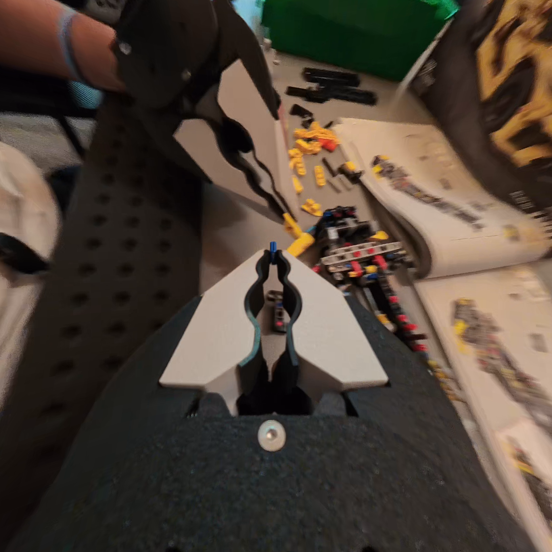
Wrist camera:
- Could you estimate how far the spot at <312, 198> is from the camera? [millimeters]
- around 270mm
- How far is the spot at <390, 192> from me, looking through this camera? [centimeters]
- around 28.9cm
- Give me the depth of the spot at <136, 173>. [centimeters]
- around 20.3cm
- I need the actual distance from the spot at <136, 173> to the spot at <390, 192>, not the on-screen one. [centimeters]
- around 28.0cm
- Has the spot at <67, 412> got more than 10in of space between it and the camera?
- no
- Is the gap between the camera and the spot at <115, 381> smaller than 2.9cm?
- no
